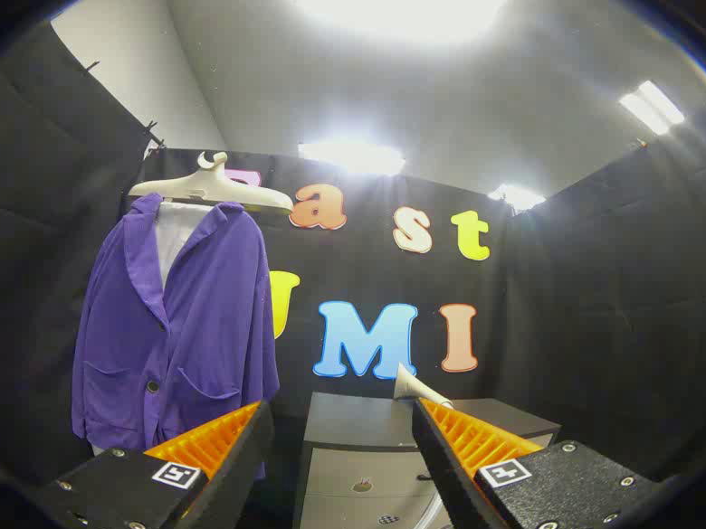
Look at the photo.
**Question:** Say the depth of the dark-topped cabinet at x=351, y=434. Use cm.
**Answer:** 43

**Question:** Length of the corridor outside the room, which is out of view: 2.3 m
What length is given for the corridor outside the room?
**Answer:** 2.3 m

**Question:** Which is closer to the camera if you compare the spot at x=449, y=128 and the purple jacket at x=175, y=330?
**Answer:** purple jacket at x=175, y=330

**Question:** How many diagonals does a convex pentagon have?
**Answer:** Five diagonals

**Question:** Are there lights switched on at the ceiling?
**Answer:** Yes, several bright lights are on overhead.

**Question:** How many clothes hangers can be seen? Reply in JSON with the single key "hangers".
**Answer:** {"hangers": 1}

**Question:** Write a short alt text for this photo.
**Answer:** A purple jacket on a white hanger beside colourful letters on a black curtain, seen from between two gripper fingers.

**Question:** What is the true 3D distance from the spot at x=449, y=128 to the purple jacket at x=175, y=330? Use cm.
**Answer:** 281

